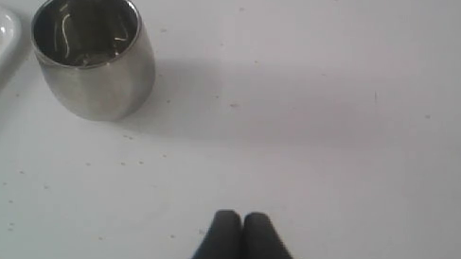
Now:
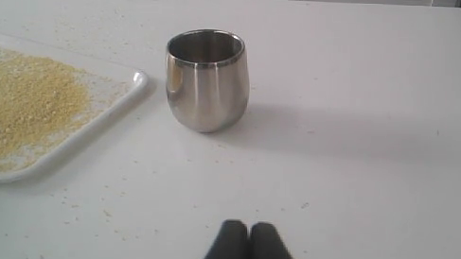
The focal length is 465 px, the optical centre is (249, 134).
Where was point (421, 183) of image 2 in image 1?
[352, 179]
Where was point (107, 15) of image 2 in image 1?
out of view
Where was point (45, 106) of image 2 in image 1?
out of view
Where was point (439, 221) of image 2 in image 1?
[367, 234]
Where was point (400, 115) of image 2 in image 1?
[336, 72]
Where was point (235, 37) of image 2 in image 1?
[128, 3]
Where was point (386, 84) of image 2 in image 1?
[322, 18]
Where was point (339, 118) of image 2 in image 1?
[266, 80]
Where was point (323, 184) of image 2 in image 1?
[247, 190]
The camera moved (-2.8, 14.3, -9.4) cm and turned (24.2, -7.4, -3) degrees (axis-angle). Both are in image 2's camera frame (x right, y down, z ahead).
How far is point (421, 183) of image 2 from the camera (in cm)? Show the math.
Match in image 1: (352, 179)
Lens distortion: small
Without the rotation = (352, 179) rotated by (-24.2, 7.4, 3) degrees = (431, 415)
Parallax in y = 415 - 183 = 232 px
Pixels from centre = 415 - 134 = 281 px
Depth = (focal length * move down - pixels from centre * move ahead) / parallax = (465 * 14.3 - 281 * (-9.4)) / 232 = (6649.5 - (-2641.4)) / 232 = 9290.9 / 232 = 40.0 cm
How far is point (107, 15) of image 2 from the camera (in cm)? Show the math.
Match in image 1: out of view, so can't triangulate
Depth ≈ 71.7 cm
